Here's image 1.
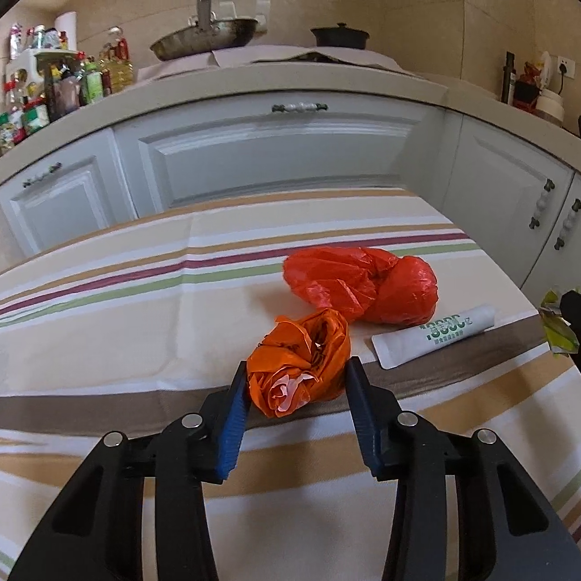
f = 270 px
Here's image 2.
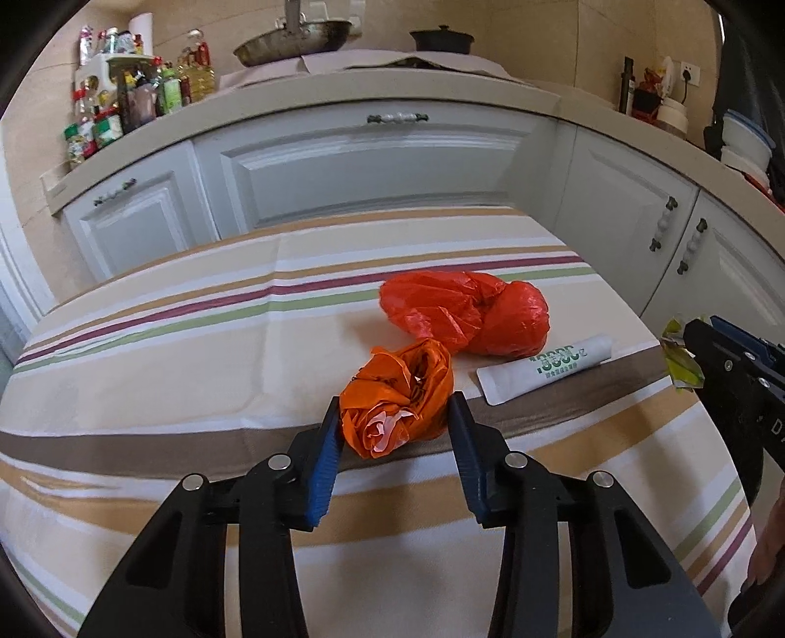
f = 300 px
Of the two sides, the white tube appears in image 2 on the right.
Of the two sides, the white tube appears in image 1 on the right.
